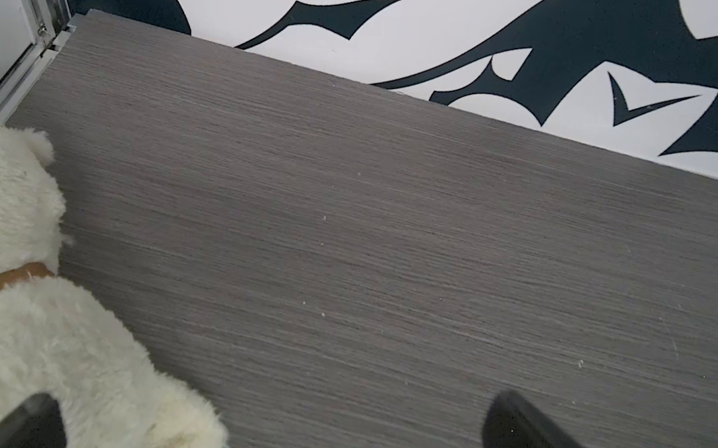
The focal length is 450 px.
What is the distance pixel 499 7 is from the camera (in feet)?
1.363

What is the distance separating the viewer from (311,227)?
0.356 m

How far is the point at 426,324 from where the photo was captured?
0.347 m

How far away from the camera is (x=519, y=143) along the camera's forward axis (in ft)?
1.551

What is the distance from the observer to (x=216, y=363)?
285 millimetres

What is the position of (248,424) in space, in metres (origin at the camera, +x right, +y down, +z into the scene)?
(-0.069, 0.113, 0.276)

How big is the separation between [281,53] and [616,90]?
0.327 metres

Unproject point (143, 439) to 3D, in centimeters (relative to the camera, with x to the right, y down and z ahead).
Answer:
(-10.7, 10.0, 21.6)

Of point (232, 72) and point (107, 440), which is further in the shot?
point (232, 72)

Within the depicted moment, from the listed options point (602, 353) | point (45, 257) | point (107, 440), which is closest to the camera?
point (107, 440)

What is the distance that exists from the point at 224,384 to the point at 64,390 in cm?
11.6

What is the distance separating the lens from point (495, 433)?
0.107 m

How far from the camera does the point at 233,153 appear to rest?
367 millimetres

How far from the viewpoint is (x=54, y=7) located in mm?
399

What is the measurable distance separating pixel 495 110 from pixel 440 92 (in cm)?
6.2

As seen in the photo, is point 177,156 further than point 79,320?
Yes

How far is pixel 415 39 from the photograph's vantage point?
0.439 metres

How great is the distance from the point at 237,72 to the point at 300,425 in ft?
0.976

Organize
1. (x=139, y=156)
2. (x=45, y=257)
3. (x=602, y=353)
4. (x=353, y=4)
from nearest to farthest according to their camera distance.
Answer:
(x=45, y=257)
(x=139, y=156)
(x=602, y=353)
(x=353, y=4)

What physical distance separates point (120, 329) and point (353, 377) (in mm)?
153

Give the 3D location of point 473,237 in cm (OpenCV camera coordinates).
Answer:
(8.9, 0.7, 39.9)

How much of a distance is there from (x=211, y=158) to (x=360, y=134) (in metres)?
0.142
